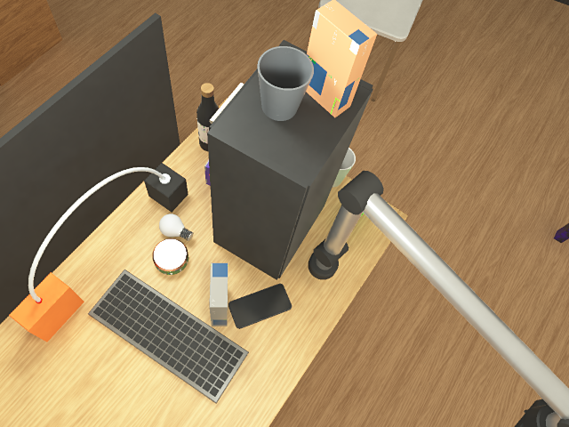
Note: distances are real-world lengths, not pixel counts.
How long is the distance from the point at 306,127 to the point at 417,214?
65.54 inches

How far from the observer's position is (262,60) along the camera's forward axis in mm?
756

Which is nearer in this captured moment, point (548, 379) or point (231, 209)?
point (548, 379)

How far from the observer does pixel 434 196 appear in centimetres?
241.5

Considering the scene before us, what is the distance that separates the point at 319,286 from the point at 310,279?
2.7cm

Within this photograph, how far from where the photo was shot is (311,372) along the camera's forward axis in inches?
78.18

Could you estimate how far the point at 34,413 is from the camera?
39.70 inches

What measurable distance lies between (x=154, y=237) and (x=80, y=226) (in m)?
0.54

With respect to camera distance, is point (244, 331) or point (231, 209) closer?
point (231, 209)

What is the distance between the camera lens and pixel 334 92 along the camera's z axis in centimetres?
78.9

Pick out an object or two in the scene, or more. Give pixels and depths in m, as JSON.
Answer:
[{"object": "keyboard", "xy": [170, 335], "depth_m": 1.092}, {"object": "box", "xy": [337, 56], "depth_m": 0.730}, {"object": "phone", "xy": [260, 306], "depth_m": 1.153}, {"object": "can", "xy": [170, 256], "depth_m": 1.153}]

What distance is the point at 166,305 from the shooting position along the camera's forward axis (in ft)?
3.67

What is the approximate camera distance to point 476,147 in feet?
8.45

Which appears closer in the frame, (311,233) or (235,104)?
(235,104)

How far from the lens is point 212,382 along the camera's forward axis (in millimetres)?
1059

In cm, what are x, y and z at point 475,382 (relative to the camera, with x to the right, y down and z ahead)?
(79.8, 70.5, 204.5)

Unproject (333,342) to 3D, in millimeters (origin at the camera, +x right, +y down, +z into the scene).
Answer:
(208, 547, 2048)

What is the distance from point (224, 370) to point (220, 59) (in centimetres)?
198.5
